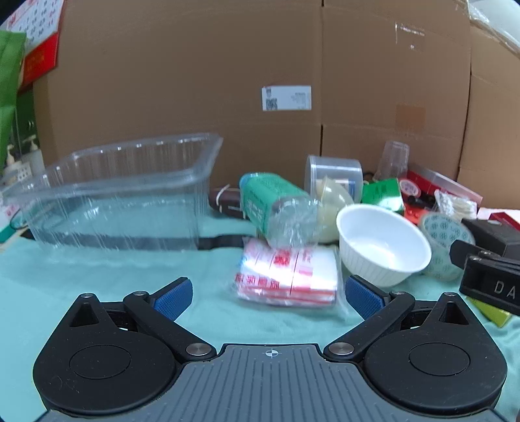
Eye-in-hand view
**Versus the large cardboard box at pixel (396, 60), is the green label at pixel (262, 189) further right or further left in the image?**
left

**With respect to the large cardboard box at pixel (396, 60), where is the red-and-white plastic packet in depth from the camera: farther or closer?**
closer

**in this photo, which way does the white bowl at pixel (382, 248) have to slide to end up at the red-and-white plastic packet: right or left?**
left

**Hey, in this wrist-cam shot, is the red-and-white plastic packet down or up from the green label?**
down

